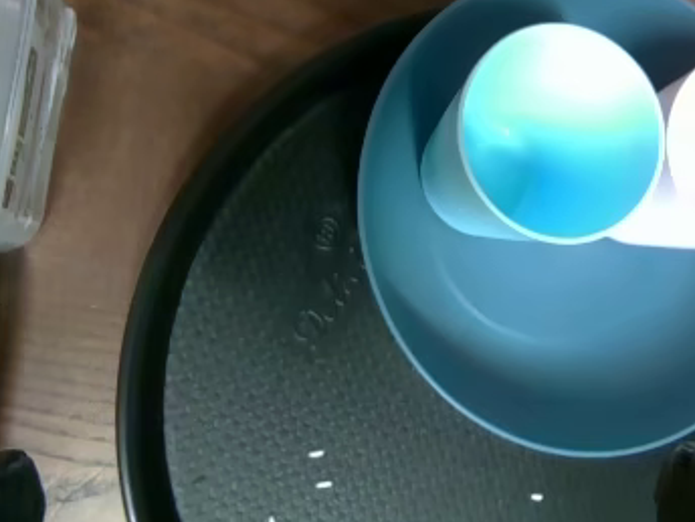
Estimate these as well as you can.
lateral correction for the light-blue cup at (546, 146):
Right.
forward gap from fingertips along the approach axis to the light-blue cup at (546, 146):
19 centimeters.
